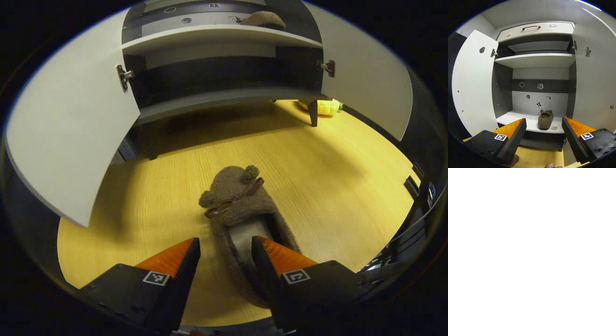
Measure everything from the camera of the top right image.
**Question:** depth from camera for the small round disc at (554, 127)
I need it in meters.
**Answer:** Roughly 0.371 meters

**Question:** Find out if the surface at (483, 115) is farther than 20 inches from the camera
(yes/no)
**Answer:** No

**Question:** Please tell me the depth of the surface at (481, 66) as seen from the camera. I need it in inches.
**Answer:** Roughly 13.1 inches

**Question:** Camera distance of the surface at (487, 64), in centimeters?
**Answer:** Roughly 37.9 centimeters

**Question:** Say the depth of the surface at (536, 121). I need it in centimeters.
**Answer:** Roughly 47.1 centimeters

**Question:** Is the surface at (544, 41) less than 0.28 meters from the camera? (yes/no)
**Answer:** No

